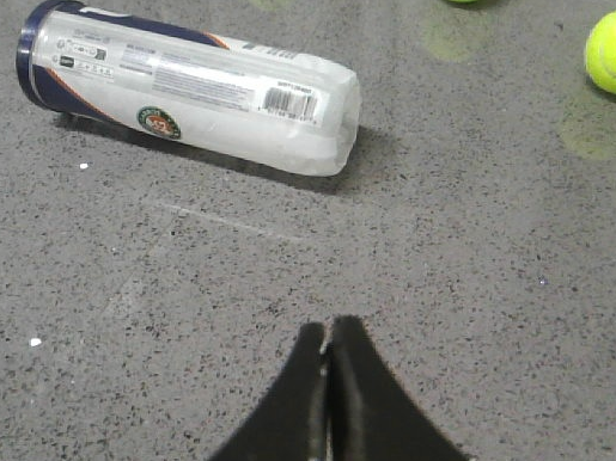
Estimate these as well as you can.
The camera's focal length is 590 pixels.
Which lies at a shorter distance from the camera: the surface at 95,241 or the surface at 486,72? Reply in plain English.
The surface at 95,241 sits closer.

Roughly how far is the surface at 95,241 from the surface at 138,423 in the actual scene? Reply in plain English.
Estimated: 11.8 centimeters.

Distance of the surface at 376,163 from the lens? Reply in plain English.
Close to 39.6 centimeters.

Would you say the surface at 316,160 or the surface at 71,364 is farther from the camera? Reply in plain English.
The surface at 316,160 is deeper.

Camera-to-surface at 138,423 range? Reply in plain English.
It's 27.8 centimeters away.

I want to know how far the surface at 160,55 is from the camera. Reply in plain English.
The camera is 36.2 centimeters from the surface at 160,55.

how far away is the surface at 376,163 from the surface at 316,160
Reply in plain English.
I'd say 6.1 centimeters.

